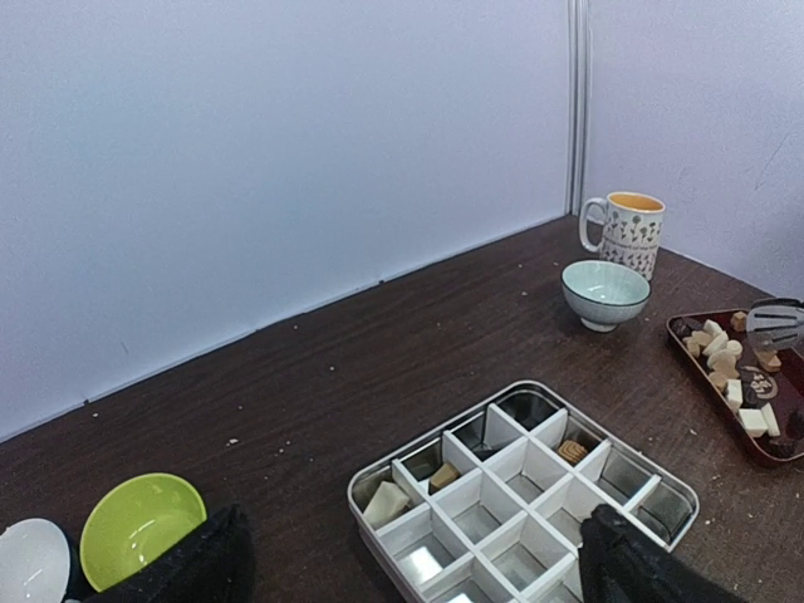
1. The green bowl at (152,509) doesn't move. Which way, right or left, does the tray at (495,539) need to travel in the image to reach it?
Left
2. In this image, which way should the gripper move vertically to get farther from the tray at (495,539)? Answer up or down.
Up
